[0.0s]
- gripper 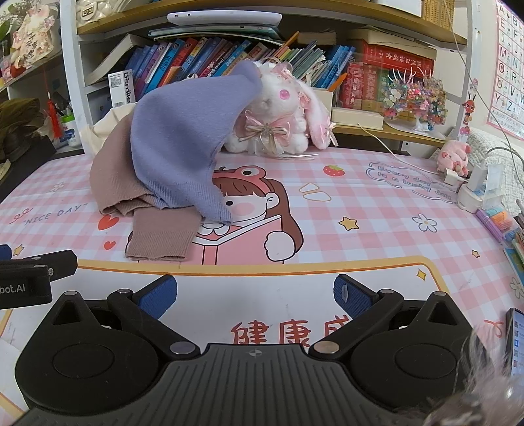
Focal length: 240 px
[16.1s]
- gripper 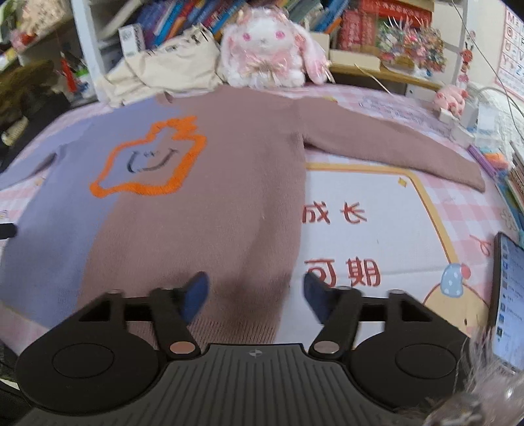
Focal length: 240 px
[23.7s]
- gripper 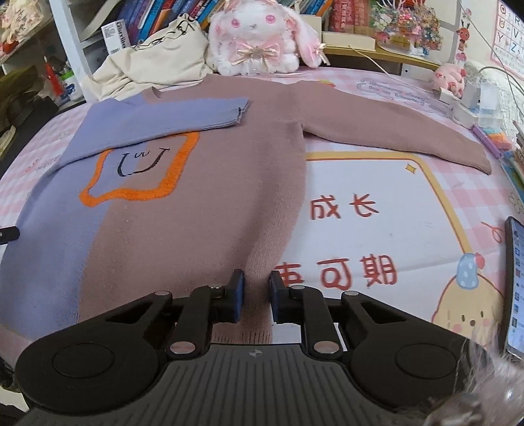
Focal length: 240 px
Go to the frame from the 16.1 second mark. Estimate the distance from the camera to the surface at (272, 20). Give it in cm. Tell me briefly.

About 34.2 centimetres.

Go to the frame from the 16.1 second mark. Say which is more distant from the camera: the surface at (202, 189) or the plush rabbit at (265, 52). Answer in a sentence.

That would be the plush rabbit at (265, 52).

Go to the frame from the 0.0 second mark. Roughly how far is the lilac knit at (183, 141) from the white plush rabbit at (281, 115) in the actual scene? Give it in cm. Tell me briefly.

About 18.7 centimetres.

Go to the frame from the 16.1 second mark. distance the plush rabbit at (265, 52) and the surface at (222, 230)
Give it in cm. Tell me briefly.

Just about 37.1 centimetres.

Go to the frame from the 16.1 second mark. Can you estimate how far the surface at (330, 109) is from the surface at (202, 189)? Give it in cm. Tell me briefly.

Just about 24.5 centimetres.

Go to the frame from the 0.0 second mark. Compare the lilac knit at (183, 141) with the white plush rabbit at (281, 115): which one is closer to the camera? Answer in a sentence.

The lilac knit is the nearer one.

